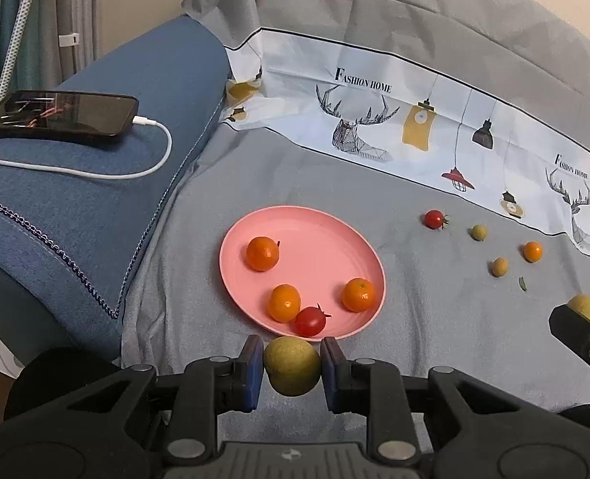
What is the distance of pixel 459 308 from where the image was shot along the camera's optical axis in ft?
1.488

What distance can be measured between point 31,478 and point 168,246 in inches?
14.26

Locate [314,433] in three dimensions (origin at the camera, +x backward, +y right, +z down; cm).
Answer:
(-30.8, 1.8, 18.5)

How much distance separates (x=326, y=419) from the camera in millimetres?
317

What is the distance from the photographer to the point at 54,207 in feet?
0.773

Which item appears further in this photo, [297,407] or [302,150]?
[302,150]

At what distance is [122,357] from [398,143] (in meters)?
0.652

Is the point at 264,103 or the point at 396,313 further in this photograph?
the point at 264,103

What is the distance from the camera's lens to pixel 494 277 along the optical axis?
1.699 ft

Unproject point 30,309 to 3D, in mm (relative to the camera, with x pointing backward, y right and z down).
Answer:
(-215, -202, 51)

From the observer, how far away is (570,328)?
0.147 metres

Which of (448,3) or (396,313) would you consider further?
(448,3)

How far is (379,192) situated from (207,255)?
1.064ft

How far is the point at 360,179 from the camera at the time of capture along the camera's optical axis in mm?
613

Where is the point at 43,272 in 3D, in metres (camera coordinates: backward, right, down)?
(-0.209, -0.179, 0.021)

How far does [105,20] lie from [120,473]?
1171 mm

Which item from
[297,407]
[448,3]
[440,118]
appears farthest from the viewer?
[440,118]

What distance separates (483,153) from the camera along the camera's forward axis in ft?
2.428

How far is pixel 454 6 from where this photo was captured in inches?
23.23

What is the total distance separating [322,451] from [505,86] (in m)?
0.884

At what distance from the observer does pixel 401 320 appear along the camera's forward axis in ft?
1.378

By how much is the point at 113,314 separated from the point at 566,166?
3.355 ft

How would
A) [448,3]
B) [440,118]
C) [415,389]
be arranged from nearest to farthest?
[415,389]
[448,3]
[440,118]
